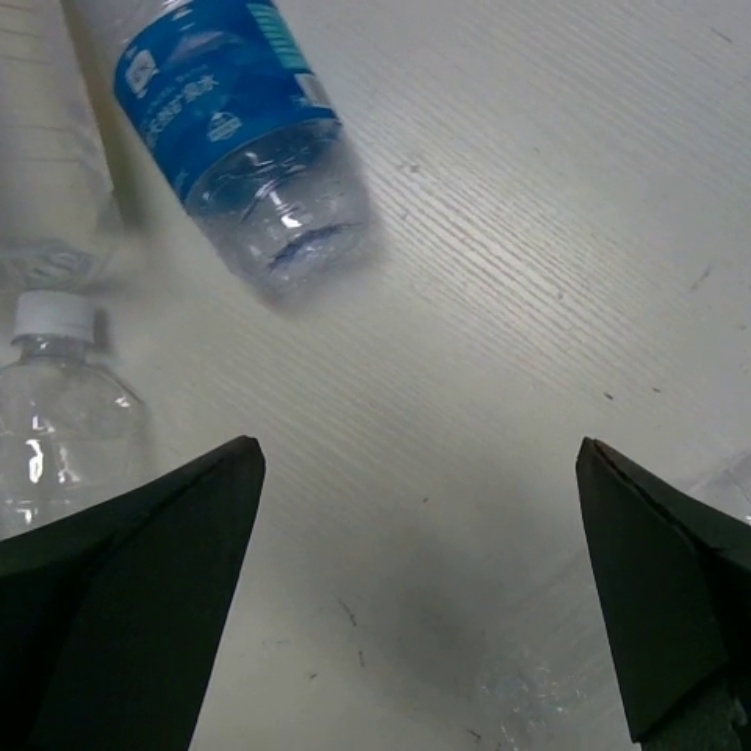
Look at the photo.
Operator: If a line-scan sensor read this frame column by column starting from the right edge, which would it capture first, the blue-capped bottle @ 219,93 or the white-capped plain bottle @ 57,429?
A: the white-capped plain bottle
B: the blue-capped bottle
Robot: B
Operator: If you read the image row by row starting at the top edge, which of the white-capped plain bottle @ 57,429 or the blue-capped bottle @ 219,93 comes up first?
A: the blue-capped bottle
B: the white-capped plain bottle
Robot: A
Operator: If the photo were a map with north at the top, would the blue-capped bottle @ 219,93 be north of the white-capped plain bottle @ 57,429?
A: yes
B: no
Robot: A
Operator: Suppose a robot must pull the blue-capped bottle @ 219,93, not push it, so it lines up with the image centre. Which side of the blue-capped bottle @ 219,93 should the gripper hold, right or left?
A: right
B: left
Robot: A
